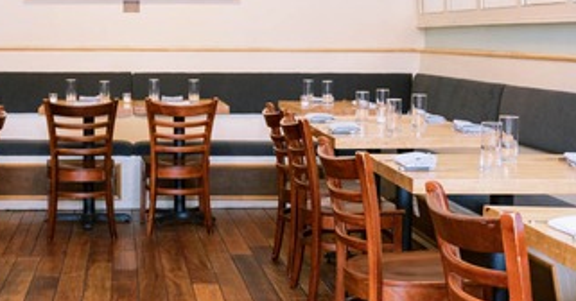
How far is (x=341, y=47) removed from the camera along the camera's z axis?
27.1 feet

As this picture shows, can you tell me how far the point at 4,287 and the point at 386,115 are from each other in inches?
91.6

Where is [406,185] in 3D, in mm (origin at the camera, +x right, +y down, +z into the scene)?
(413, 123, 3422)

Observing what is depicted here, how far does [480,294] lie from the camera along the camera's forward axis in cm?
362

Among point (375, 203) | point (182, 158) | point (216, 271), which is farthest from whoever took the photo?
point (182, 158)

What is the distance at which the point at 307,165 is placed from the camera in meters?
4.41

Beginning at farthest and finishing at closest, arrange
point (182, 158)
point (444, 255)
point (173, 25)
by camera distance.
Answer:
point (173, 25)
point (182, 158)
point (444, 255)

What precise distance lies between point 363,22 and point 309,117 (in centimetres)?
290

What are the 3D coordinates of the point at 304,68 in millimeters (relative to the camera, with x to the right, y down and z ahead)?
(131, -716, 8194)

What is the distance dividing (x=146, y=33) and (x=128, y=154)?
4.58 ft

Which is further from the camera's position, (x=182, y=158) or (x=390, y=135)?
(x=182, y=158)

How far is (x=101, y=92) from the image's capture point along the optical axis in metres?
7.42

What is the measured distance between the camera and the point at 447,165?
368 centimetres

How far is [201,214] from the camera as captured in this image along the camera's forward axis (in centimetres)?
658

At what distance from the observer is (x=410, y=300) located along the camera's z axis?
10.8 ft

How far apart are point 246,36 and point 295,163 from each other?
3.63 metres

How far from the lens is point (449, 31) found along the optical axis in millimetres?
7896

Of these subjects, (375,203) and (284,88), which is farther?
(284,88)

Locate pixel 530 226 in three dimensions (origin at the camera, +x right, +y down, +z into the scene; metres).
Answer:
(0.63, 0.20, 2.60)

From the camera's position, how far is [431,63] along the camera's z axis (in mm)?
8111

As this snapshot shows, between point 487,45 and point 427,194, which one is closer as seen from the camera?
point 427,194

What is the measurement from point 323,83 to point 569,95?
2.82 metres

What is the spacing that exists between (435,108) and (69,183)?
301 centimetres
